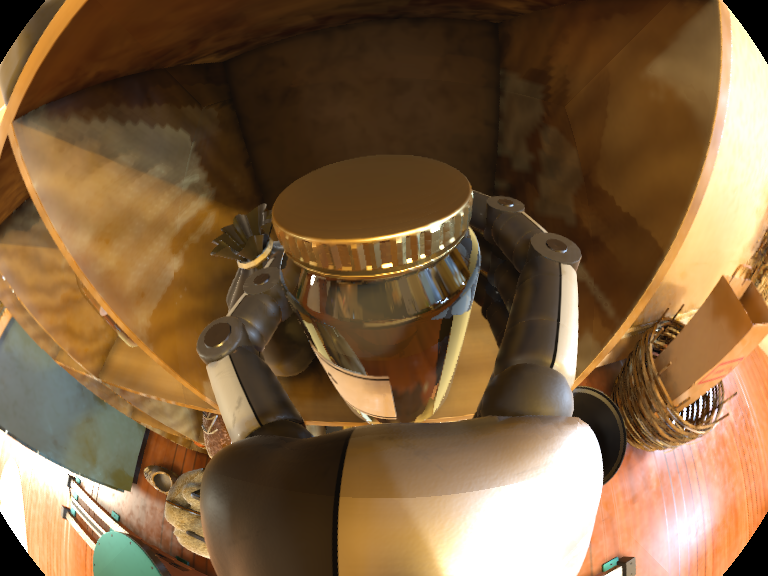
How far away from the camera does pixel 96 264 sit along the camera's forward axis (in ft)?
0.291

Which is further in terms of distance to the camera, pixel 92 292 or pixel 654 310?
pixel 654 310

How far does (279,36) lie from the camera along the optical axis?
160 millimetres

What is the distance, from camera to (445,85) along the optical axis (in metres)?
0.218

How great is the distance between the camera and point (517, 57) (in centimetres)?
15.7

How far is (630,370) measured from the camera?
0.532 m

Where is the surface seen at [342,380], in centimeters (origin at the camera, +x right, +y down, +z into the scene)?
(-2.1, 4.6, 12.6)

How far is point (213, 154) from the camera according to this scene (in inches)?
7.89

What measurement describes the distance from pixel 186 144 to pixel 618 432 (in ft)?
2.953

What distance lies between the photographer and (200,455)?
655mm

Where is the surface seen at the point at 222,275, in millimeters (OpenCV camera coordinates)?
(-154, -12, 224)

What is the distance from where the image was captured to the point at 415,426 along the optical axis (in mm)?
39

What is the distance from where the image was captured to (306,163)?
0.282 metres

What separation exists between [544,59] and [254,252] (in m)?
0.267

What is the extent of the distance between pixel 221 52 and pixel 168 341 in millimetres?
254

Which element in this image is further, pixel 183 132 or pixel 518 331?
pixel 183 132

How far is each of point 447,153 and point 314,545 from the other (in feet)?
1.063

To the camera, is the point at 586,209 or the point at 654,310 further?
the point at 654,310

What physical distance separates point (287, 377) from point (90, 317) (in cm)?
36.9

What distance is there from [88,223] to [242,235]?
125mm

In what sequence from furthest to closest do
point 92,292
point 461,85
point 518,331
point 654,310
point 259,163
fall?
1. point 654,310
2. point 259,163
3. point 461,85
4. point 92,292
5. point 518,331

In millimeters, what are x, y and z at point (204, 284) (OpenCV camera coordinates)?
(-156, -3, 196)

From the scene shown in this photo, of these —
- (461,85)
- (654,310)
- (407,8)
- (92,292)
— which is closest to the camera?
(92,292)
